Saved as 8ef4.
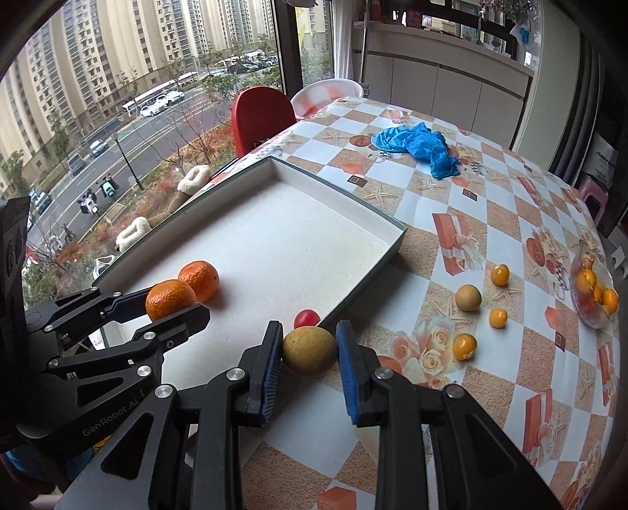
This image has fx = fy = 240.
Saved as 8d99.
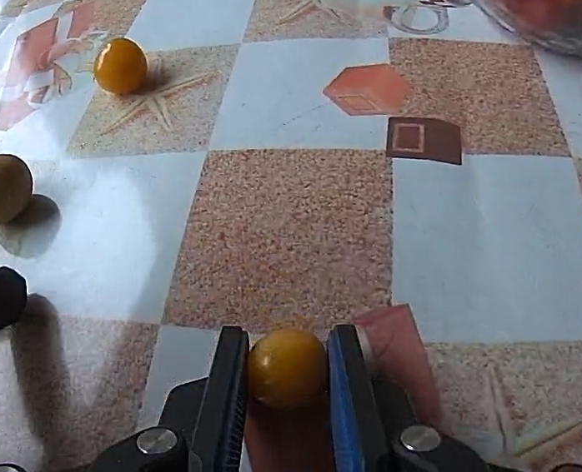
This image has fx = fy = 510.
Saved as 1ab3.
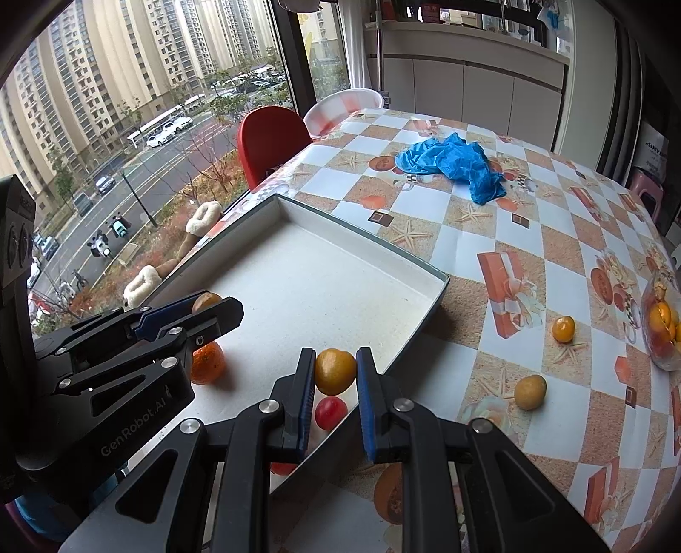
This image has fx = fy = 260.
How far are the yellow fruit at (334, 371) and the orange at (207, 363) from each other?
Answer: Estimated: 0.114 metres.
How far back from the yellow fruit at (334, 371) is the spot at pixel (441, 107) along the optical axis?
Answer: 1.042 metres more distance.
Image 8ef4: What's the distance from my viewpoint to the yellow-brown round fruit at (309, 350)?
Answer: Its depth is about 0.104 metres.
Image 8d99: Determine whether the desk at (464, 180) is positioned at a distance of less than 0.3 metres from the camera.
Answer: Yes.
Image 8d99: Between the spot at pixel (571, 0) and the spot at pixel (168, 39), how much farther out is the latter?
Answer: by 0.073 metres
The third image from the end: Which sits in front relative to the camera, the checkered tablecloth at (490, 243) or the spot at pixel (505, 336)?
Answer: The spot at pixel (505, 336) is closer to the camera.
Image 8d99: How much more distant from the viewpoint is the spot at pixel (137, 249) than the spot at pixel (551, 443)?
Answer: My estimate is 0.050 metres.
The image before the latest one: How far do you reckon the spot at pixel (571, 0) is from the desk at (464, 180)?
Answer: 0.082 metres or so.
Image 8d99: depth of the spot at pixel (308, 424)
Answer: 0.122 metres, roughly.
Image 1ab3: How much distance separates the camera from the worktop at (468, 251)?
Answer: Approximately 0.236 metres.
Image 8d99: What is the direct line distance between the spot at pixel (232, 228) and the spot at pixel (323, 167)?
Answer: About 0.036 metres.
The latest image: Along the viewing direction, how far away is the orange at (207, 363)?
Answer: Roughly 0.171 metres.
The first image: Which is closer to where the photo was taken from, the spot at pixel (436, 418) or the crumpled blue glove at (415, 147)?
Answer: The spot at pixel (436, 418) is closest.
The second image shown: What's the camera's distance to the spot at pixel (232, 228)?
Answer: Close to 0.158 metres.
